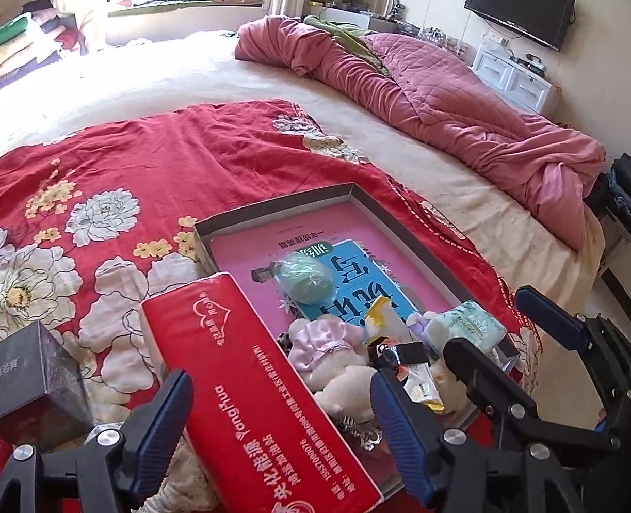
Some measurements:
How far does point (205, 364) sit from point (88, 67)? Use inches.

55.9

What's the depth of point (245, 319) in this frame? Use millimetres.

190

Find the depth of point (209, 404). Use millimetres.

146

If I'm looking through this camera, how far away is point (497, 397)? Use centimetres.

10.9

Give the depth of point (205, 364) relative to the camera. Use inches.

6.4

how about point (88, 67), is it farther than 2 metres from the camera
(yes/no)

no

